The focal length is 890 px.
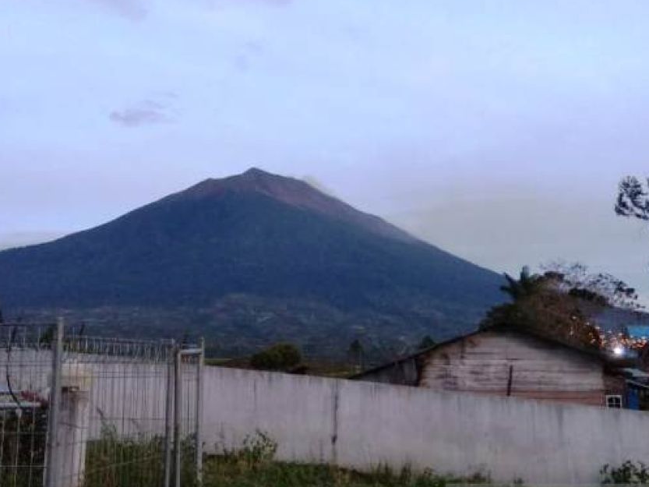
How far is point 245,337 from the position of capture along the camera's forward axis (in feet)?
229

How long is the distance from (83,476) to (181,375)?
1.88 m

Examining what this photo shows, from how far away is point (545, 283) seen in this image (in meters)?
37.4

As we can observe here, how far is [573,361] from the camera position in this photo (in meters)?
18.6

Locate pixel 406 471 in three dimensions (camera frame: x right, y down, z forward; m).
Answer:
(1.08, 3.01, 11.68)

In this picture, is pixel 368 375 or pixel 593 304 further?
pixel 593 304

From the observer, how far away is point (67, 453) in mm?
5624

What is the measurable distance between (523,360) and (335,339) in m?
52.7

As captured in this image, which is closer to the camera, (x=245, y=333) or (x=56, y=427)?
(x=56, y=427)

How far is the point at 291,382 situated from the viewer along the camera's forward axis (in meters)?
13.0

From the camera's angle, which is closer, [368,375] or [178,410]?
[178,410]

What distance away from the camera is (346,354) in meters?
38.5

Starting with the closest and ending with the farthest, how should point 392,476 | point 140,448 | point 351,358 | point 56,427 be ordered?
1. point 56,427
2. point 140,448
3. point 392,476
4. point 351,358

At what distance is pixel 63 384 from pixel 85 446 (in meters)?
0.46

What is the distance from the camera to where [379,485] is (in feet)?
32.0

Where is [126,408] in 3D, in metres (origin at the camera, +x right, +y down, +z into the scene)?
(-1.57, 1.31, 6.95)

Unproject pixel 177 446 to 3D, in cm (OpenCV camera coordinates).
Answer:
(-116, 160, 694)

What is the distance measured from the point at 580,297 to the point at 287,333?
136 ft

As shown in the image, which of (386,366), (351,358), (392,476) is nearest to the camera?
(392,476)

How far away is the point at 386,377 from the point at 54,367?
1522 cm

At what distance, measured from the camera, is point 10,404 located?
5987mm

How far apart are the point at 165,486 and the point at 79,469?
1203 mm

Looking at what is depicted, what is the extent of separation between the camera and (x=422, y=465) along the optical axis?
12.3 metres
